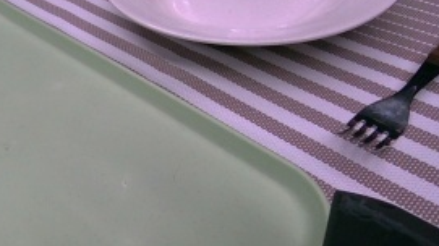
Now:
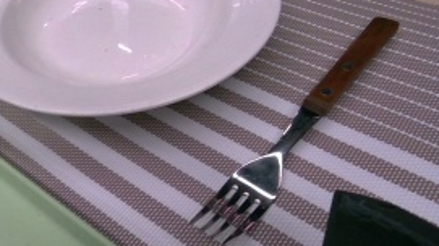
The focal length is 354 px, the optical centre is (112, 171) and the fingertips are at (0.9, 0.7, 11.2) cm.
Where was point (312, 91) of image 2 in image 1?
[432, 52]
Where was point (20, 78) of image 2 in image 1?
[154, 13]
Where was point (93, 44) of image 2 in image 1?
[217, 6]
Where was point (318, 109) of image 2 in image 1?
out of view
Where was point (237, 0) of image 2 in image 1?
out of view
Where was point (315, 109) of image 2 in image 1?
[438, 62]
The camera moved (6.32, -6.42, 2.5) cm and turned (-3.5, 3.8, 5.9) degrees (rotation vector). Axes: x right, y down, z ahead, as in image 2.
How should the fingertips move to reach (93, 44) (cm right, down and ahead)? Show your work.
In image 1: (217, 6)
Lens distortion: small
Without the rotation = (217, 6) rotated by (3.5, -3.8, -5.9) degrees = (176, -27)
Shift in x = 176 − 93 = 83 px
Pixels from centre = 176 − 112 = 64 px
Depth = (focal length × move right − pixels from centre × move ahead) / shift = (354 × 6.32 − 64 × 2.5) / 83 = (2237.28 − 160) / 83 = 2077.28 / 83 = 25.0 cm
Right of the camera = (x − centre x) × depth / focal length = (93 − 112) × 25.0 / 354 = -1.3 cm
Down from the camera = (y − centre y) × depth / focal length = (44 − 171) × 25.0 / 354 = -9.0 cm
From the fingertips = (right, down, depth) − fingertips = (-1.3, -9.0, 25.0) − (0.9, 0.7, 11.2) = (-2.2, -9.7, 13.8) cm
Would the fingertips close on that exact spot? no
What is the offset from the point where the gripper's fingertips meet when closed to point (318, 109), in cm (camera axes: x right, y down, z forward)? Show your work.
In image 1: out of view, so can't triangulate
Estimated depth ≈ 19.5 cm
Right of the camera = (x − centre x) × depth / focal length = (318 − 112) × 19.5 / 354 = 11.3 cm
Down from the camera = (y − centre y) × depth / focal length = (109 − 171) × 19.5 / 354 = -3.4 cm
From the fingertips = (right, down, depth) − fingertips = (11.3, -3.4, 19.5) − (0.9, 0.7, 11.2) = (10.4, -4.1, 8.3) cm
Would the fingertips close on that exact spot? no
